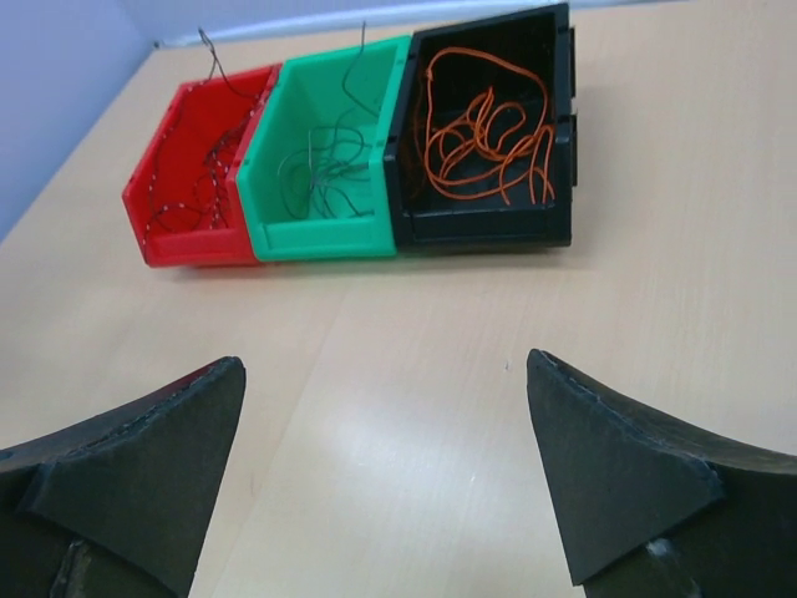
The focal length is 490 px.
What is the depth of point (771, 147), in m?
0.33
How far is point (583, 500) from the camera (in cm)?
10.4
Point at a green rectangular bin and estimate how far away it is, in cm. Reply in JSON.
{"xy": [311, 175], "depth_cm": 45.2}
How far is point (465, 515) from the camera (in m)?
0.28
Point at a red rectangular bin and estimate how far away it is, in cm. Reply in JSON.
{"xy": [181, 192], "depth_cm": 45.4}
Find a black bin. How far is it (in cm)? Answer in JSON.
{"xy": [532, 40], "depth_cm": 37.6}
